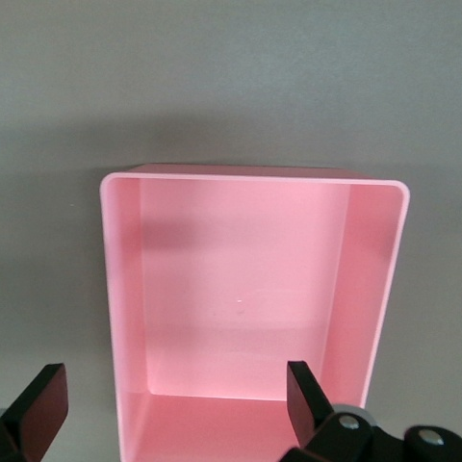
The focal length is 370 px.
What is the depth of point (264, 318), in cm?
43.8
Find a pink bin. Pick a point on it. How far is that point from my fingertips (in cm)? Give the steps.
Where the fingertips would meet: pixel (176, 368), depth ≈ 16.4 cm
Pink bin: pixel (244, 269), depth ≈ 41.8 cm
Forward = object depth - fingertip depth = 41.8 - 16.4 = 25.4 cm
Right of the fingertips ≈ 6.0 cm
Down from the fingertips ≈ -1.8 cm
Straight-line distance = √(forward² + right² + down²) = √(25.4² + 6.0² + (-1.8)²) = 26.2 cm
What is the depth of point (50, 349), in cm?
46.4
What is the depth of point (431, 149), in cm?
36.4
